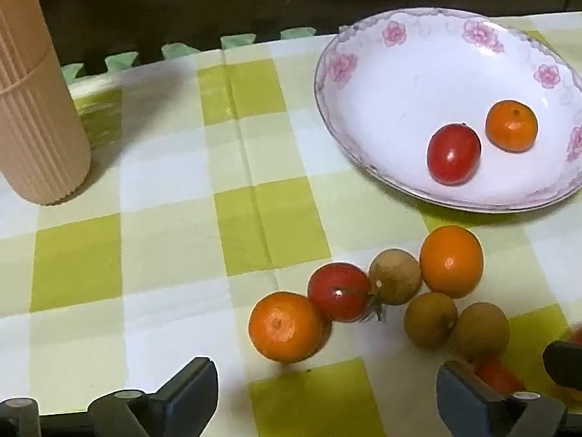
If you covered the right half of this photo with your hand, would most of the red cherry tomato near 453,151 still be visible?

no

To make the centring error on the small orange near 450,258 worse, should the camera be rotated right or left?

left

